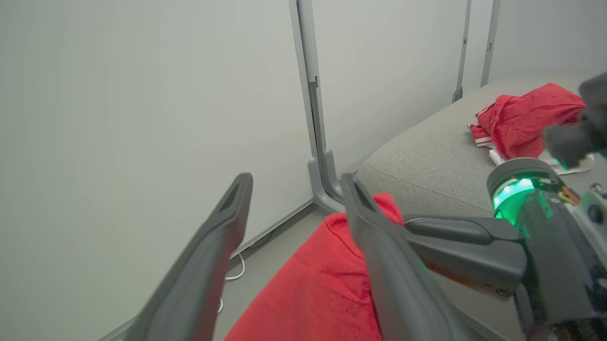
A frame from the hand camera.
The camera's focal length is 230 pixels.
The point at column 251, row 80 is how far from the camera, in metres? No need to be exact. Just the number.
0.60
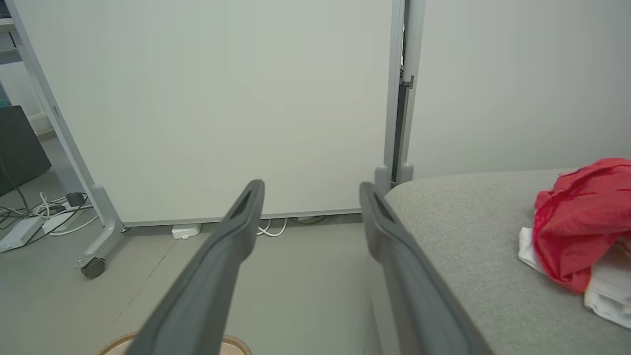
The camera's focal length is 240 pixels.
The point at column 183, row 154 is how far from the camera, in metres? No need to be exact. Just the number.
0.75
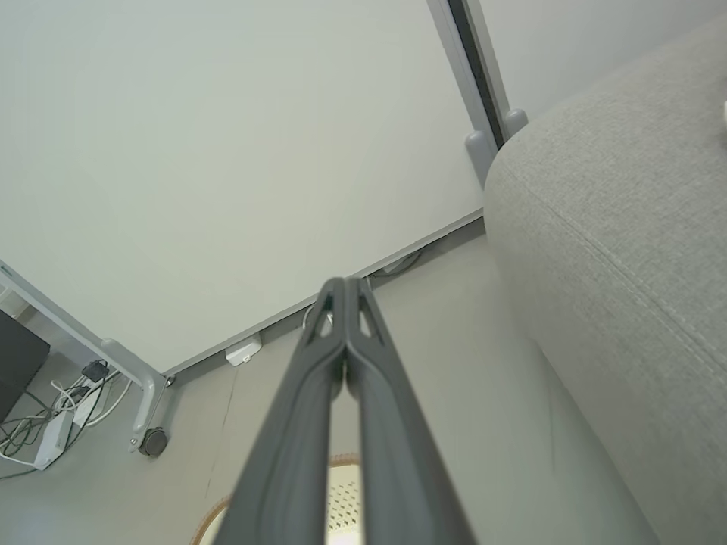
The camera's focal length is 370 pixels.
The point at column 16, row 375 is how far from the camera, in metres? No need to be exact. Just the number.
1.62
